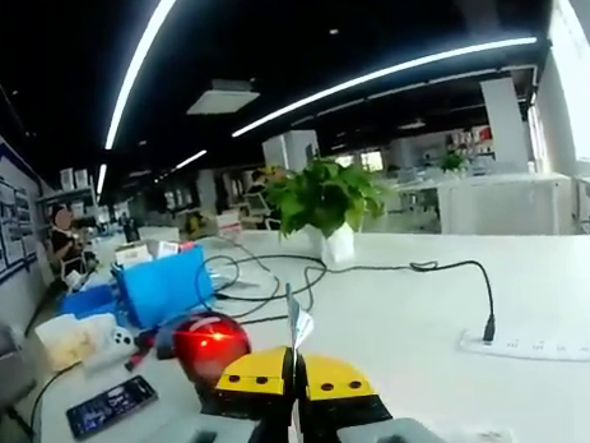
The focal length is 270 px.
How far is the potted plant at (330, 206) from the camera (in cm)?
77.4
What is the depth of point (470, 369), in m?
0.26
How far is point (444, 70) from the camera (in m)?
3.69
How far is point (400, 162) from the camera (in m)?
5.06
